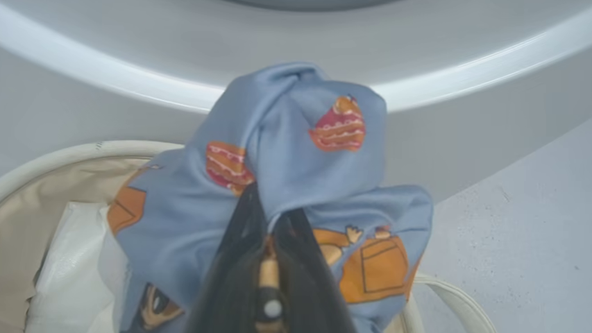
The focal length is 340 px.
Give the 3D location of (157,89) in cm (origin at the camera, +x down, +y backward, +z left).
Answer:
(-5.2, -22.8, 9.6)

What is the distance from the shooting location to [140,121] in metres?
0.24

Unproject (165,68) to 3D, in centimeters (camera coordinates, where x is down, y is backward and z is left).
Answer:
(-6.7, -22.5, 8.9)

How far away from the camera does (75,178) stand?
257 millimetres

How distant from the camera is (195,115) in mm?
239

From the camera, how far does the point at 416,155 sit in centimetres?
31.2

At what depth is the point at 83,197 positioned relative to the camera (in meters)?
0.28

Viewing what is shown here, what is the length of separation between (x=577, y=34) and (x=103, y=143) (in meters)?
0.33

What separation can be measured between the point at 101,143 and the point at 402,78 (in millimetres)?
229

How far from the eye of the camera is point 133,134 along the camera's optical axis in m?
0.25

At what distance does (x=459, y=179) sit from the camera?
0.36 metres

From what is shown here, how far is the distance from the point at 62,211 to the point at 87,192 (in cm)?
2.8

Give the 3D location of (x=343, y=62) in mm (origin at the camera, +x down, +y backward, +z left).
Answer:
(-71, -234, -32)

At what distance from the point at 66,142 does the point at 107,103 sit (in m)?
0.07

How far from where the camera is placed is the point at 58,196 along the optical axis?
26.1 cm

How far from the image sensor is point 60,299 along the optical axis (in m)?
0.28
